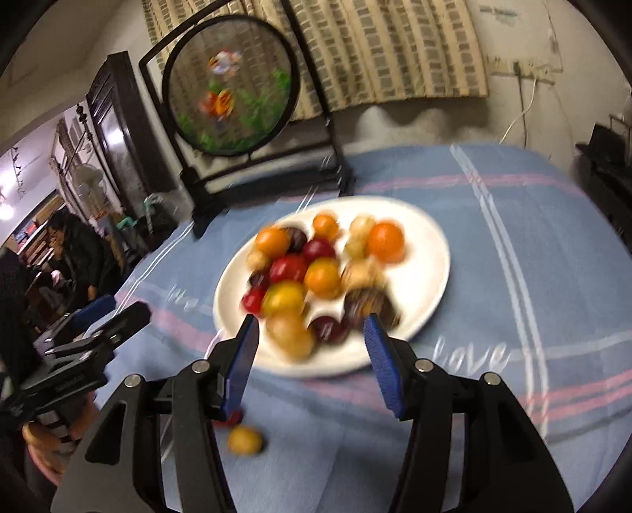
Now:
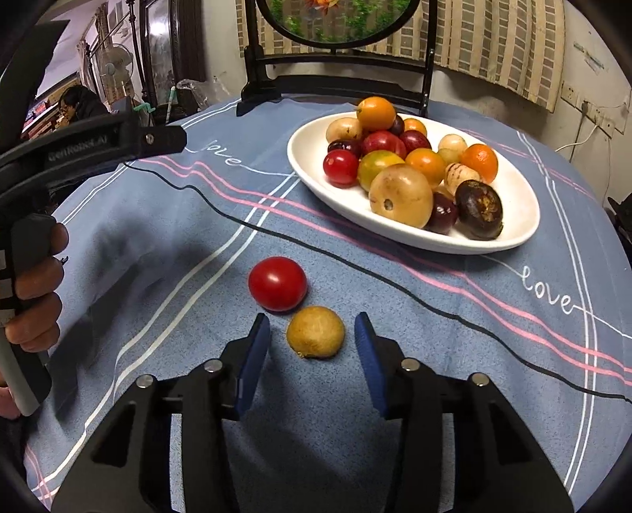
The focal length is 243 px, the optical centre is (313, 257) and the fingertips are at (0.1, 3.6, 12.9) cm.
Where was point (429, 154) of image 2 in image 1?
[324, 265]
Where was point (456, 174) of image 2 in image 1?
[345, 281]
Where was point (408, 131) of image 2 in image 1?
[310, 242]
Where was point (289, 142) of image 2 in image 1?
[216, 291]
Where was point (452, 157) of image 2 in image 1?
[357, 248]
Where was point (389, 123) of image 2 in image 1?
[283, 249]
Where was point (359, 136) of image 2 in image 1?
[267, 265]
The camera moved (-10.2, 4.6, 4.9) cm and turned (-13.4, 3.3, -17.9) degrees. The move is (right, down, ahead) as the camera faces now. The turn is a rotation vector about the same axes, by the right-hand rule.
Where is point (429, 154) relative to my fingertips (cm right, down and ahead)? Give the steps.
Match in image 1: (324, 265)
Lens distortion: too large to triangulate
Depth by eye ≈ 17.7 cm
Right of the camera ≈ 10.0 cm
Down from the camera ≈ -8.8 cm
From the fingertips = (right, down, depth) − fingertips = (10.0, -8.8, 17.7) − (0.1, 3.6, 12.9) = (9.9, -12.4, 4.8) cm
Between the fingers? no
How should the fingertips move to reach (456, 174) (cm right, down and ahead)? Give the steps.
Match in image 1: (345, 281)
Lens distortion: too large to triangulate
Depth by eye ≈ 16.9 cm
Right of the camera ≈ 11.9 cm
Down from the camera ≈ -7.0 cm
From the fingertips = (right, down, depth) − fingertips = (11.9, -7.0, 16.9) − (0.1, 3.6, 12.9) = (11.8, -10.6, 4.0) cm
Between the fingers? no
